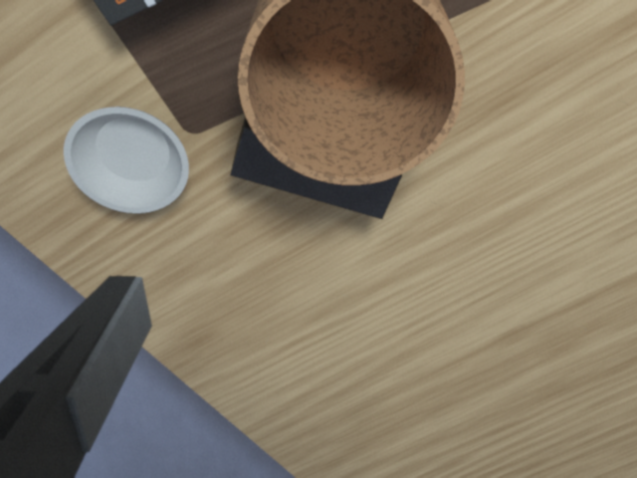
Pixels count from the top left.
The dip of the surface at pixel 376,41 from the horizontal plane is 0°.
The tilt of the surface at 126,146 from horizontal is 0°.
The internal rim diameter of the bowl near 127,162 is 72 millimeters.
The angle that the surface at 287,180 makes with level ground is 0°.
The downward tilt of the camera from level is 55°.
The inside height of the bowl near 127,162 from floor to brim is 17 millimeters.
